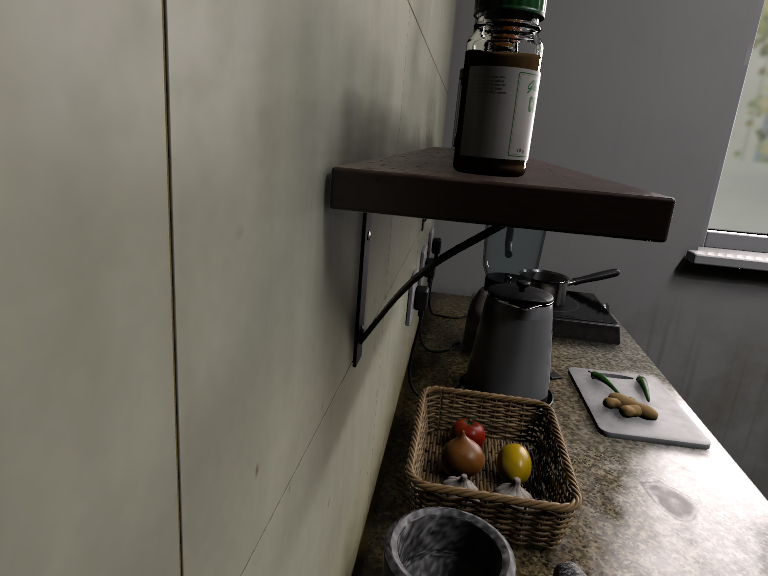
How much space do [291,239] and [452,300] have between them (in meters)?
1.45

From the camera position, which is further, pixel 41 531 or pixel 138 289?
pixel 138 289

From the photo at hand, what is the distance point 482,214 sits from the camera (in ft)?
0.88

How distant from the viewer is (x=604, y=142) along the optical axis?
1541 millimetres

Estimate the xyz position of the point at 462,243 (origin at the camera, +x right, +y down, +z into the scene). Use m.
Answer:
(0.058, -0.033, 0.397)

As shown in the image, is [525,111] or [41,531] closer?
[41,531]

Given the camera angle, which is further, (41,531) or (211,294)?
(211,294)

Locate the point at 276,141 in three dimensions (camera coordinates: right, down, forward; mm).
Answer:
(-40, -55, 201)

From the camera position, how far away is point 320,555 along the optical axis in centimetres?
39.2

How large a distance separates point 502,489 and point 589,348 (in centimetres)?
74.7

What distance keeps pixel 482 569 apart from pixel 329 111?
19.63 inches

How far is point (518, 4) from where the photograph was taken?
0.28m

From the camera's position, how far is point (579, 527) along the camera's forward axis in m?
0.71

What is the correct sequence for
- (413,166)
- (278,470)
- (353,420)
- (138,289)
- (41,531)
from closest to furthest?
1. (41,531)
2. (138,289)
3. (278,470)
4. (413,166)
5. (353,420)

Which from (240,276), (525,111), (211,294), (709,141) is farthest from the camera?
(709,141)

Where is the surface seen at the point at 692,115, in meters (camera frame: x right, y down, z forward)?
(0.858, -0.480, 1.490)

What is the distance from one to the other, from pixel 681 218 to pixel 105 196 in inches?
68.33

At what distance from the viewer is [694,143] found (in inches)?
59.35

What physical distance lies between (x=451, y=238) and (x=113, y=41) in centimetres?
160.1

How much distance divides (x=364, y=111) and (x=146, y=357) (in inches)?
10.66

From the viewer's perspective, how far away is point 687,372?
1681mm

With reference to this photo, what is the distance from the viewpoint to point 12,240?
86 millimetres

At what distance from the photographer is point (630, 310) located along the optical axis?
165.6cm
